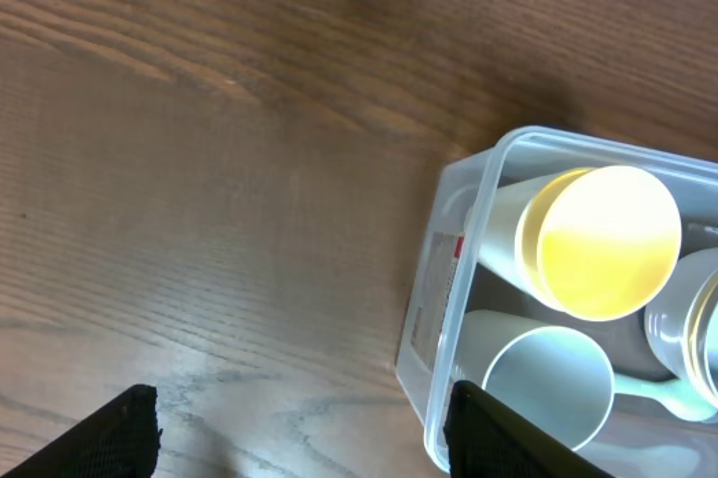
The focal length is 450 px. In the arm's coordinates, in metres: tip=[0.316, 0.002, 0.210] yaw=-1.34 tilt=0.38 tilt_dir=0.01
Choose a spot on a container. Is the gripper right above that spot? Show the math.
Container: at (661, 452)
Where the gripper would land: (265, 269)
Error right in the image ≈ 0.316 m
Error up in the image ≈ -0.149 m
Image right, in the arm's axes = (cos(yaw), sin(yaw)) = (cos(-1.34), sin(-1.34)) = (0.229, -0.973)
Image up, in the arm's axes = (-sin(yaw), cos(yaw)) = (0.973, 0.229)
Move = error right · image right + error up · image up = 0.316 · (0.229, -0.973) + (-0.149) · (0.973, 0.229) = (-0.073, -0.342) m
Target = tip + move = (0.316, 0.002) + (-0.073, -0.342) = (0.243, -0.340) m
Length of the move = √((-0.073)² + (-0.342)²) = 0.350 m
Lined up (within 0.02 m)? 0.350 ≥ 0.02, so no
